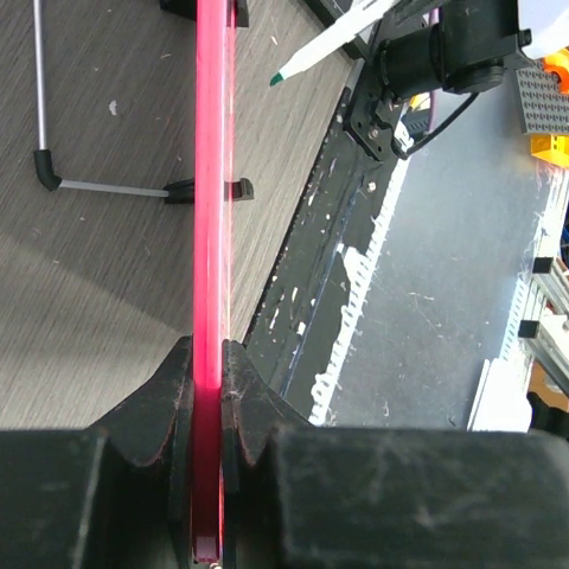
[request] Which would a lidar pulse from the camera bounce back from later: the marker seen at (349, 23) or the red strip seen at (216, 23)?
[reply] the marker
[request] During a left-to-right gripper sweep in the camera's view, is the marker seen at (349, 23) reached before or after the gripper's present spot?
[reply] after
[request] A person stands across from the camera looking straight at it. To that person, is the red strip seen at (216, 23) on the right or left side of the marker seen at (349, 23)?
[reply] right
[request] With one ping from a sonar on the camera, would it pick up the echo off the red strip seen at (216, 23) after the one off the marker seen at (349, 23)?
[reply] no
